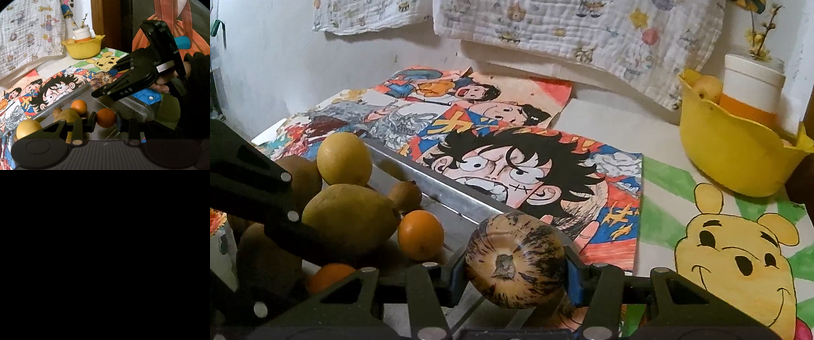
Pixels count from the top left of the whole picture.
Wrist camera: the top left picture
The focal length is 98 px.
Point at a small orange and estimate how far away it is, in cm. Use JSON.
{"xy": [106, 118], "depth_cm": 13.9}
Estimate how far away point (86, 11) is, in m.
0.45
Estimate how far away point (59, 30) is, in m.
0.38
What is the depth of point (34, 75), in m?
0.36
